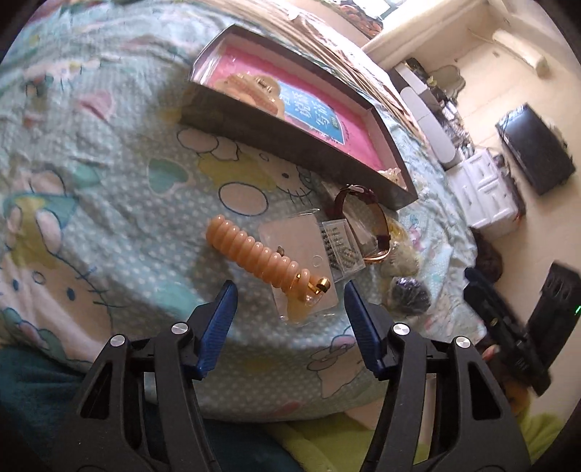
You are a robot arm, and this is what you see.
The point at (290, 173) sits 19.3 cm from the camera.
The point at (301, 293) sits 11.3 cm from the camera.
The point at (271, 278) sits 11.4 cm from the camera.
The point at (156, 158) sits 11.9 cm from the camera.
